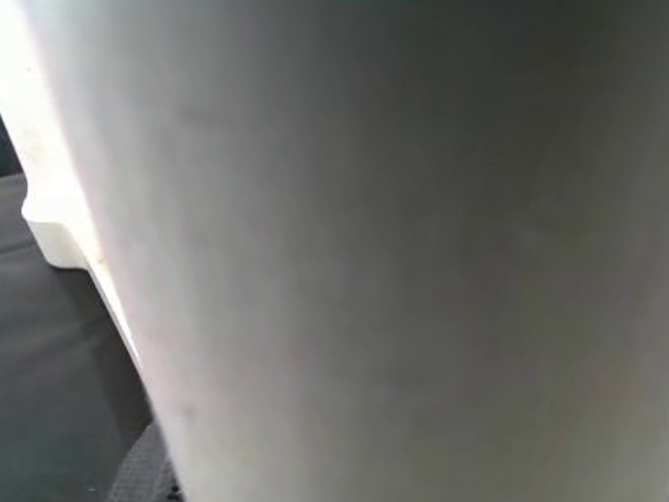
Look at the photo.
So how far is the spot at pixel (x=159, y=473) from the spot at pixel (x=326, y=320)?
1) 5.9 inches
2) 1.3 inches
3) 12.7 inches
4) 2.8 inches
2) 1.3 inches
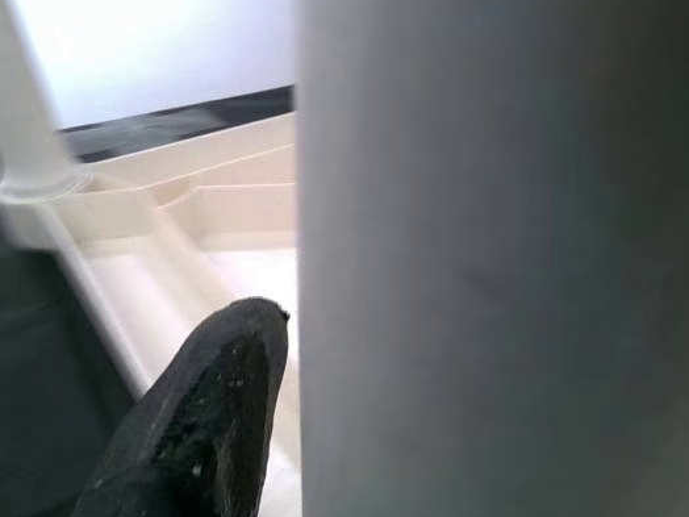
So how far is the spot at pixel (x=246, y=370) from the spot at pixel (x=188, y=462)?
0.6 inches.
